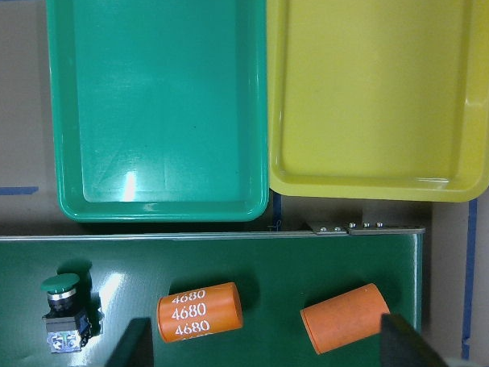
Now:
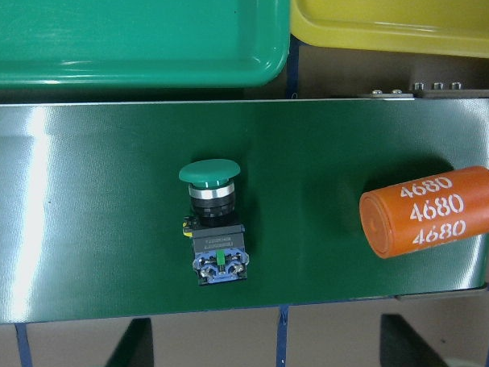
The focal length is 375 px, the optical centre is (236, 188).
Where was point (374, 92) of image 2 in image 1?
[321, 229]
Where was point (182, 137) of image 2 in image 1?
[194, 257]
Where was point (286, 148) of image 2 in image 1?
[260, 266]
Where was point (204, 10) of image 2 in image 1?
[217, 171]
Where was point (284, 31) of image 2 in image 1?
[265, 187]
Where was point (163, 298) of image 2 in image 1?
[178, 362]
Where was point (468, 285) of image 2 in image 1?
out of view
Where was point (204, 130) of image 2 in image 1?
[207, 253]
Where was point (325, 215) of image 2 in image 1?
[289, 312]
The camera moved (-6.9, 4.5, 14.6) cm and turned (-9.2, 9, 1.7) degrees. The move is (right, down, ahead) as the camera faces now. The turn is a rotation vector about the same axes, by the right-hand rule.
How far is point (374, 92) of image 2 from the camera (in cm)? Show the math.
In image 1: (321, 229)
Lens distortion: small
Without the rotation = (321, 229) rotated by (9.2, -9, -1.7) degrees = (261, 167)
Parallax in x = 261 − 374 = -113 px
Pixels from centre = 261 − 236 = 25 px
Depth = (focal length × move right − pixels from centre × move ahead) ÷ parallax = (375 × (-6.9) − 25 × 14.6) ÷ (-113) = (-2587.5 − 365) ÷ (-113) = -2952.5 ÷ (-113) = 26.1 cm
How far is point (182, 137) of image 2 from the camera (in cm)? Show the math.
In image 1: (194, 257)
Lens distortion: small
Without the rotation = (194, 257) rotated by (9.2, -9, -1.7) degrees = (135, 199)
Parallax in y = 199 − 137 = 62 px
Pixels from centre = 199 − 188 = 11 px
Depth = (focal length × move down − pixels from centre × move ahead) ÷ parallax = (375 × 4.5 − 11 × 14.6) ÷ 62 = (1687.5 − 160.6) ÷ 62 = 1526.9 ÷ 62 = 24.6 cm
